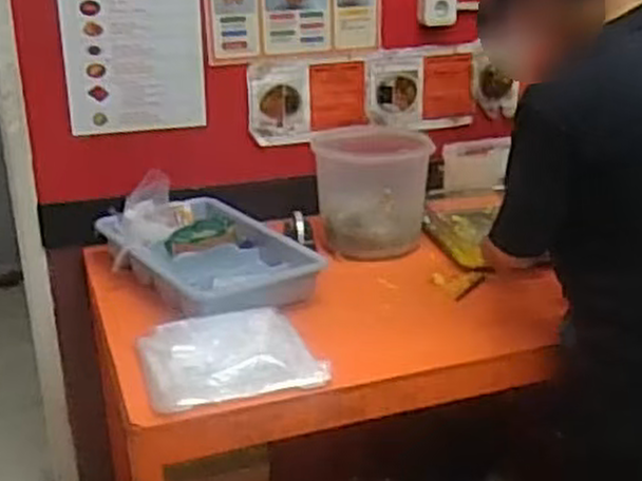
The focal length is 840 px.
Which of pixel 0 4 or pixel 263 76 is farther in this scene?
pixel 263 76

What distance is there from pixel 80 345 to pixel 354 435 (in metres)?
0.730

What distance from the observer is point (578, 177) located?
4.290 feet

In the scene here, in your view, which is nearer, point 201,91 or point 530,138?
point 530,138

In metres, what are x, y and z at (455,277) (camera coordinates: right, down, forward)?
(0.291, 0.081, 1.810)

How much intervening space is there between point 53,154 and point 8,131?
10.8 cm

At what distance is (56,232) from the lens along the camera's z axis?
2.037m

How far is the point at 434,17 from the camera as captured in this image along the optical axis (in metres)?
2.196

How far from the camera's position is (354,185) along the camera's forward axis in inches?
76.39

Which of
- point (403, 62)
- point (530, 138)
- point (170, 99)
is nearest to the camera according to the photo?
point (530, 138)

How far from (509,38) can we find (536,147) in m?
0.205

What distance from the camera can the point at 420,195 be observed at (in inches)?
77.43

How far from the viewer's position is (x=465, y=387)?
1.431 metres

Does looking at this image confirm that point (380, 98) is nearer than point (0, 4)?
No

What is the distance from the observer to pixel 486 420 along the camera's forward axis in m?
2.023

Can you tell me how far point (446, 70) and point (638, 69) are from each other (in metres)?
1.051

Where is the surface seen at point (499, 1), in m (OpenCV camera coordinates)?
(0.296, -0.396, 1.384)

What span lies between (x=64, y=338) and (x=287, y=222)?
2.133 feet

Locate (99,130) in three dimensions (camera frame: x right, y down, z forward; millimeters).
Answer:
(-515, -257, 1958)

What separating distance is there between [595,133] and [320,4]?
1019 millimetres

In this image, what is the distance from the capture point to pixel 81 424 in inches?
86.43

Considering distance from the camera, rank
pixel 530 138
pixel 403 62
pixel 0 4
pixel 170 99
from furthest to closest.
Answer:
pixel 403 62
pixel 170 99
pixel 0 4
pixel 530 138

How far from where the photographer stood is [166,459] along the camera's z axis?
128.9 centimetres
